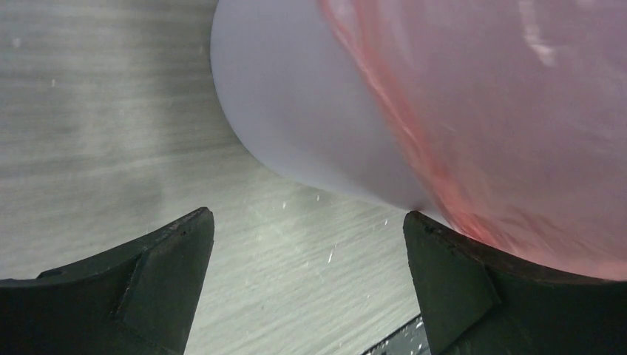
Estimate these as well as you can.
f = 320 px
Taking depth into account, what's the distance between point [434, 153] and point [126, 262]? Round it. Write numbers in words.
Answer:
Ten centimetres.
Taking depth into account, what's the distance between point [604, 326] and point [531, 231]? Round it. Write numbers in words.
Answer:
Six centimetres.
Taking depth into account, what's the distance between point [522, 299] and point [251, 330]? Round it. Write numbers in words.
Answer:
Twenty-two centimetres.
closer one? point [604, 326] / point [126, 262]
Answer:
Point [604, 326].
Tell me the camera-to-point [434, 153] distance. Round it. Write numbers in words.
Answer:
Eleven centimetres.
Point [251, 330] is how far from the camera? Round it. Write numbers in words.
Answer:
Twenty-five centimetres.
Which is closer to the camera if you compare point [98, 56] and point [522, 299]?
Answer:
Point [522, 299].
